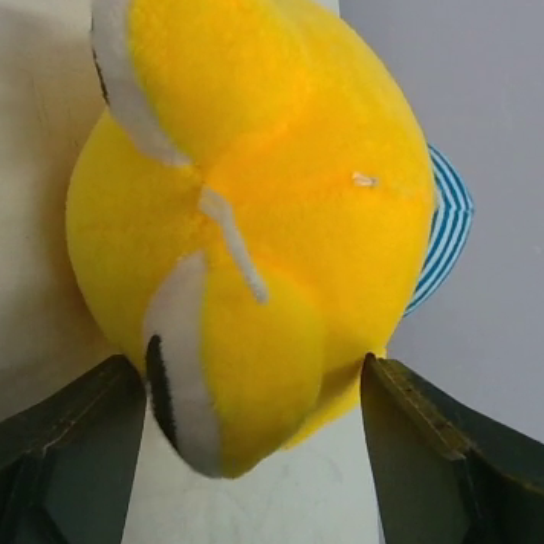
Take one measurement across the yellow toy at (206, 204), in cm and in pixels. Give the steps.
True size: about 7.7 cm
Edges: (70, 187), (428, 232)
Size in the image = sqrt((428 - 70)^2 + (232 - 187)^2) = 361 px
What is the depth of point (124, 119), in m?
0.103
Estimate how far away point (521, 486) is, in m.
0.065
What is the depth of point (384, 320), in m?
0.133
